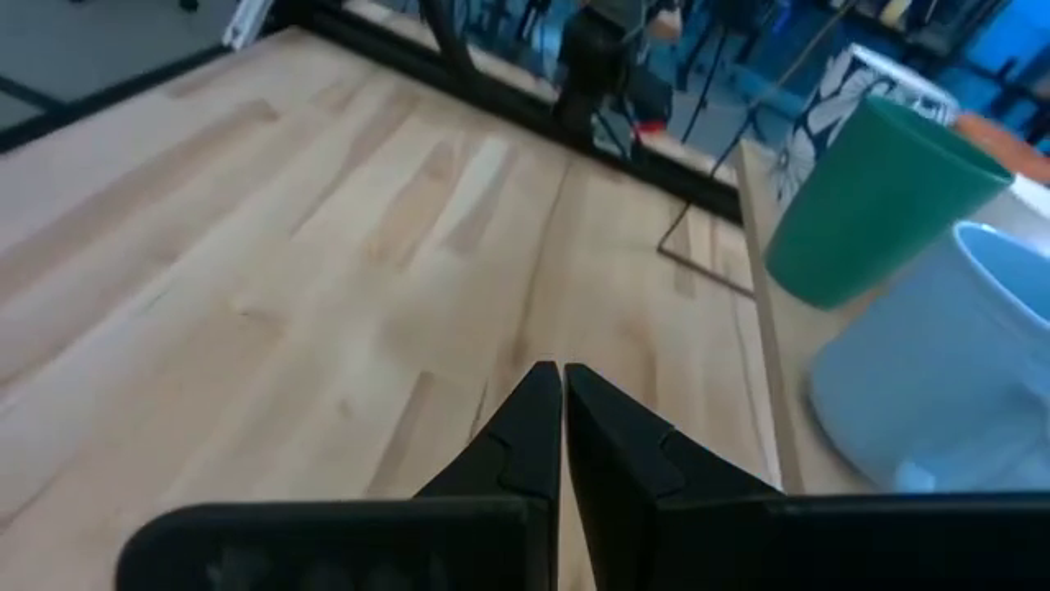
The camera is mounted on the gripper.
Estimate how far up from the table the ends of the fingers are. Roughly 21.1 centimeters.
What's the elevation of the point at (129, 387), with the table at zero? Roughly 0.0 centimeters.
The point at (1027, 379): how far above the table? Roughly 22.2 centimeters.
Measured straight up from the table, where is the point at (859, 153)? Roughly 22.7 centimeters.
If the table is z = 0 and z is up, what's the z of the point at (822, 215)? Roughly 19.1 centimeters.
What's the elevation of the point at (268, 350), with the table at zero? Roughly 0.0 centimeters.
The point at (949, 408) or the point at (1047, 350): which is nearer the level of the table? The point at (949, 408).
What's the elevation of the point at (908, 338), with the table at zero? Roughly 20.4 centimeters.
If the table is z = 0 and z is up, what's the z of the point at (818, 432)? Roughly 14.6 centimeters.
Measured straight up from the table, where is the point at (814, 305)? Roughly 14.6 centimeters.
